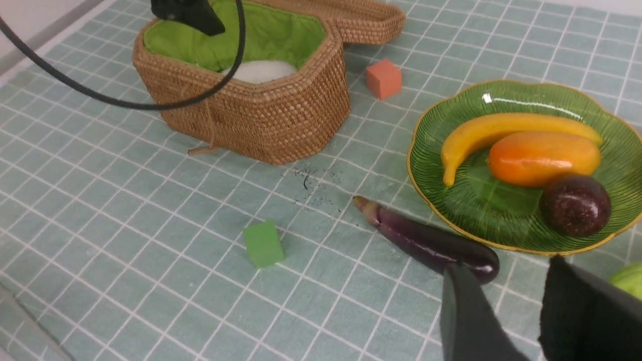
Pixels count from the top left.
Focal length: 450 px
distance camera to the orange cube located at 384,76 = 63 cm
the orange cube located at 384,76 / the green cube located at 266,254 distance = 30 cm
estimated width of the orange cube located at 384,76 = 5 cm
